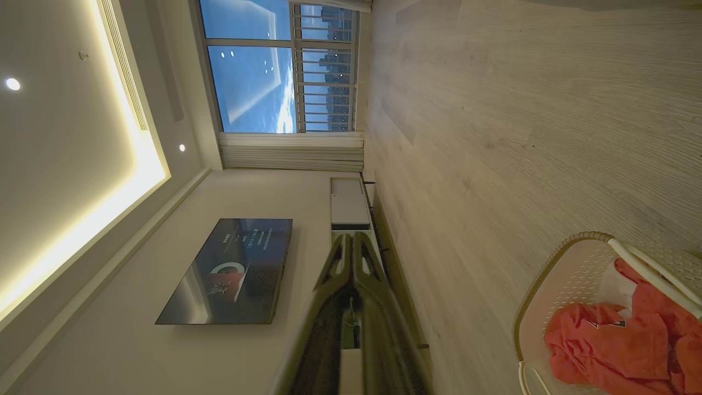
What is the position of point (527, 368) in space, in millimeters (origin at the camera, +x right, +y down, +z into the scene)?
(317, 304, 481)

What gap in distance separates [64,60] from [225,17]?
7.094 feet

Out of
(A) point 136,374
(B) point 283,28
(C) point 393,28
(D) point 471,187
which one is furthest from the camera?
(B) point 283,28

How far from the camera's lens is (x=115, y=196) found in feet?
9.517

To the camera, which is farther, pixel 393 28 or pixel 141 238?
pixel 141 238

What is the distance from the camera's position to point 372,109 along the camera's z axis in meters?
3.327

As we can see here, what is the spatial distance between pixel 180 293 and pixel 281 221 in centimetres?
107.0

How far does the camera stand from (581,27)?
523 millimetres

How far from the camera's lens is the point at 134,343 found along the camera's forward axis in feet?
5.617

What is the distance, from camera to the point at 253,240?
2.470 metres

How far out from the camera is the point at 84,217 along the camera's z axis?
2.528m

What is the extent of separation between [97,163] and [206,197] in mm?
1105

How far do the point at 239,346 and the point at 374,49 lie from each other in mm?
3157

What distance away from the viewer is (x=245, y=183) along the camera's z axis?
3.765 metres

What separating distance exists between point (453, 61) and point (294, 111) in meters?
3.554

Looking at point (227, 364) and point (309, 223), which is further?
point (309, 223)

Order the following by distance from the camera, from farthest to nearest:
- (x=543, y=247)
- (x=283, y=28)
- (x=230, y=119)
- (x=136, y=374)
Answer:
(x=230, y=119) > (x=283, y=28) > (x=136, y=374) > (x=543, y=247)

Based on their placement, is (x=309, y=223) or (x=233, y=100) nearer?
(x=309, y=223)

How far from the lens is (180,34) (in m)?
3.613

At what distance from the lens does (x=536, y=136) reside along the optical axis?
0.662 metres

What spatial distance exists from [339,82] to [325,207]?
2051 mm

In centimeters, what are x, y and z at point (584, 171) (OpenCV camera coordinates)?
(46.6, -5.4, 53.4)

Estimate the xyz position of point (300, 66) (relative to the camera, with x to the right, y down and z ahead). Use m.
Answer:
(-0.743, -1.955, 4.027)
